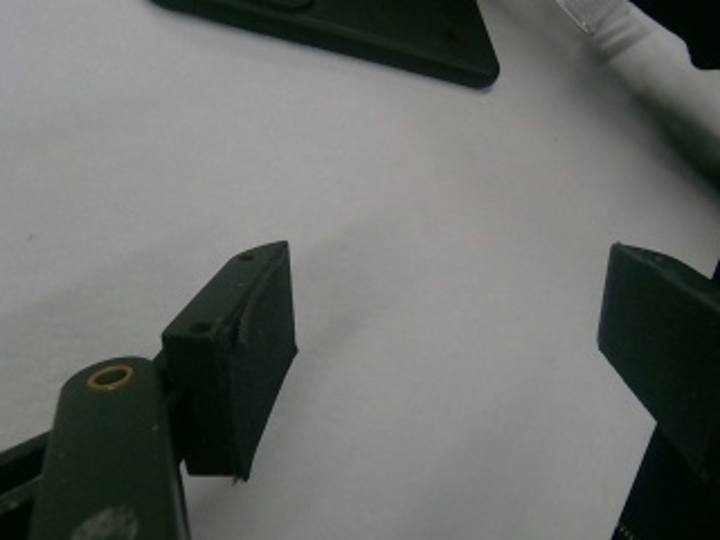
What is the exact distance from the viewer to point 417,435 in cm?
15.2

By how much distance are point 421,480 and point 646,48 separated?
37.0 centimetres

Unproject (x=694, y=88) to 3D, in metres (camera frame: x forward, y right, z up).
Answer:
(0.359, 0.260, 0.141)

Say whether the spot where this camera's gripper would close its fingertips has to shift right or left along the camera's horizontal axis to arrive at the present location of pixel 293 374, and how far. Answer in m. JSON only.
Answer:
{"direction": "left", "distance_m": 0.038}

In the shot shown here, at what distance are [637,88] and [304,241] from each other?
0.925ft

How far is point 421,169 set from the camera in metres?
0.204

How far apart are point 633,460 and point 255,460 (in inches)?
5.63

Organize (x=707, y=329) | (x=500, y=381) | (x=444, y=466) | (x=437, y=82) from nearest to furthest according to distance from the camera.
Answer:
(x=707, y=329) → (x=444, y=466) → (x=500, y=381) → (x=437, y=82)

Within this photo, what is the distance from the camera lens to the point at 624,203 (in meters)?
0.253

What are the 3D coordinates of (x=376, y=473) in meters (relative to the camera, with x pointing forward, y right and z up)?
(0.142, 0.005, -0.060)

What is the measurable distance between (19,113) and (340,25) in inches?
4.84

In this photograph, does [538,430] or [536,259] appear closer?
[538,430]

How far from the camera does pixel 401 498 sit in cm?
14.2

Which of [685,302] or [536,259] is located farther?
[536,259]

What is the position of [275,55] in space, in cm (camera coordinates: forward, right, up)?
(20.0, -3.4, 8.7)

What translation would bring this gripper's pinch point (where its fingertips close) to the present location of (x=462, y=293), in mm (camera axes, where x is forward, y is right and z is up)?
(73, 20, -7)

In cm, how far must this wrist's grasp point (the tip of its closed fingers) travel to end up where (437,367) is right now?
6.4

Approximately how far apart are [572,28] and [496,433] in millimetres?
286

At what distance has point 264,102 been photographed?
0.613 feet

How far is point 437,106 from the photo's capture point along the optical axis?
8.88 inches

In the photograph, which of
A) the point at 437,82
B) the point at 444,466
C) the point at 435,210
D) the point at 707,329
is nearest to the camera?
the point at 707,329

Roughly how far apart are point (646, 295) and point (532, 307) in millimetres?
109

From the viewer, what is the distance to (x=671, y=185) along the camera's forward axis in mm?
282

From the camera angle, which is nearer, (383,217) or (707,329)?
(707,329)

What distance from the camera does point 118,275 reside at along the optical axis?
140 millimetres

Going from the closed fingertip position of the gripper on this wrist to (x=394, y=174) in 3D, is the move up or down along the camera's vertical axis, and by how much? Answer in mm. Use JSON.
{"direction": "up", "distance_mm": 41}

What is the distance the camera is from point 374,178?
0.629 ft
